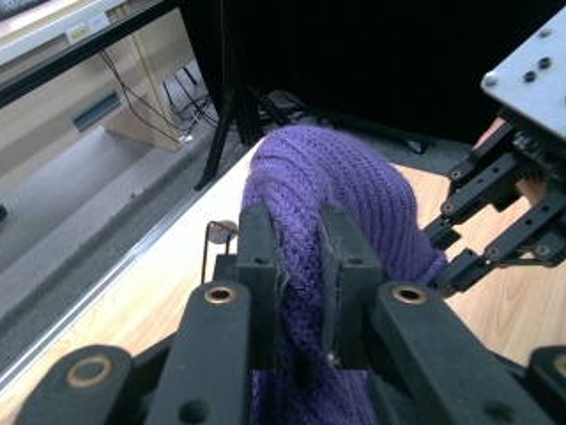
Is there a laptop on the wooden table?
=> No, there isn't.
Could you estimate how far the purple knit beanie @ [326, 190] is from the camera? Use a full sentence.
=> The z-distance from the camera to the purple knit beanie @ [326, 190] is 120 mm.
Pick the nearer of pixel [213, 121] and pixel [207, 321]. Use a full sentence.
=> In the depth comparison of pixel [213, 121] and pixel [207, 321], the closer one is pixel [207, 321].
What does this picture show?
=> A black robotic gripper holds a purple knitted item above a light wooden table, with another gripper at the right and cables and furniture in the background.
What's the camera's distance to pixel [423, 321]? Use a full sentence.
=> The camera's distance to pixel [423, 321] comes out to 66 mm.
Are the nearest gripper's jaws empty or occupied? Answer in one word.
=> Occupied
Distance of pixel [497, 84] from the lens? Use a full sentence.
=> The z-distance from the camera to pixel [497, 84] is 218 mm.
